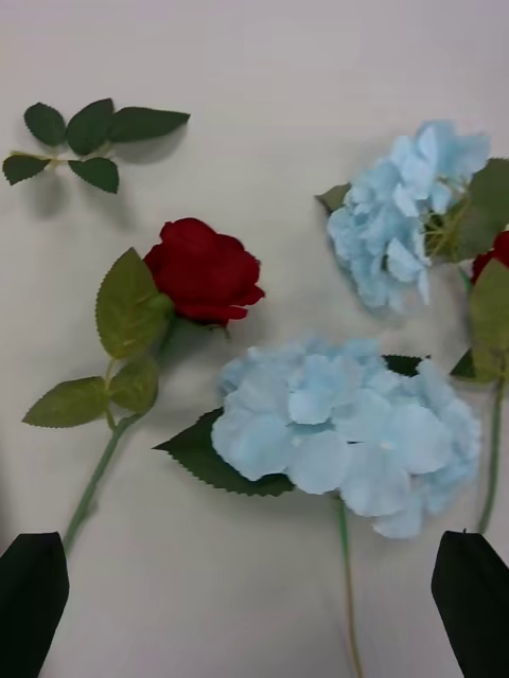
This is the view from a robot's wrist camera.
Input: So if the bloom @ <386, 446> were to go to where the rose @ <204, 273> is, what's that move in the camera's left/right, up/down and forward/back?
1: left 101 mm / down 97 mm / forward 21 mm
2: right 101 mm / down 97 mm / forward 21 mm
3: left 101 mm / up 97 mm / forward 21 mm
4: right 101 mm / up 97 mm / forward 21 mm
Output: 3
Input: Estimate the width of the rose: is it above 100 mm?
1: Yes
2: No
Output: 2
